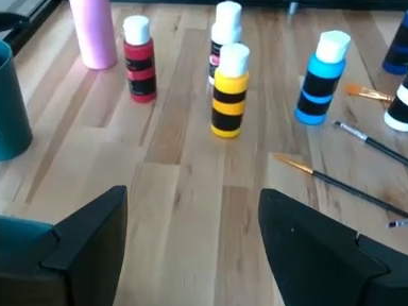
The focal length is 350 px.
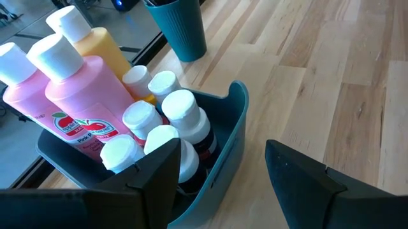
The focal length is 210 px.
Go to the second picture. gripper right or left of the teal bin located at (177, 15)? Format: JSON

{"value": "right"}

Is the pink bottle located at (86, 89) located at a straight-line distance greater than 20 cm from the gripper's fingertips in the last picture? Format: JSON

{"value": false}

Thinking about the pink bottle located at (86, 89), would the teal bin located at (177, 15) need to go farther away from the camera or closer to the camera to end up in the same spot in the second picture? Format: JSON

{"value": "closer"}

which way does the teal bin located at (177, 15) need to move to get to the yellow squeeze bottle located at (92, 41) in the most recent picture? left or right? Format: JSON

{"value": "left"}

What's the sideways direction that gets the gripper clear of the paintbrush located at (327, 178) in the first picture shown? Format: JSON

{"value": "left"}

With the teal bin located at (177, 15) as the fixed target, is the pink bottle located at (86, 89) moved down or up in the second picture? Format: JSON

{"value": "up"}

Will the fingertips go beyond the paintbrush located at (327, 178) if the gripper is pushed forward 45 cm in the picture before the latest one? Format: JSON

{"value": true}

